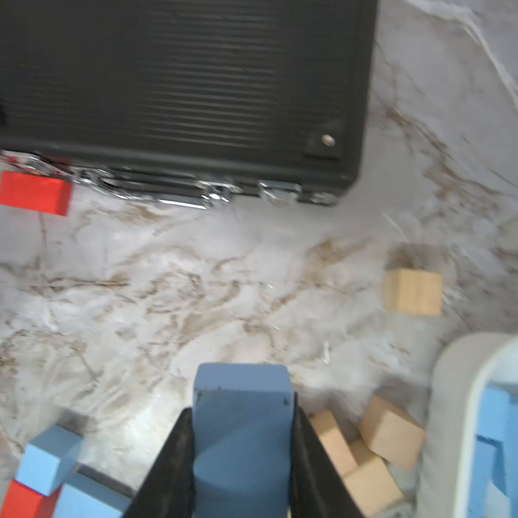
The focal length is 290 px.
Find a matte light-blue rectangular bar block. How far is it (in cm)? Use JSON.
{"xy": [244, 396], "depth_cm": 8.0}
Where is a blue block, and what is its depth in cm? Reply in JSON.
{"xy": [51, 454], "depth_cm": 22.7}
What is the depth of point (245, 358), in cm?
24.5
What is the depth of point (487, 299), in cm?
22.9
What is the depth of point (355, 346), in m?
0.237
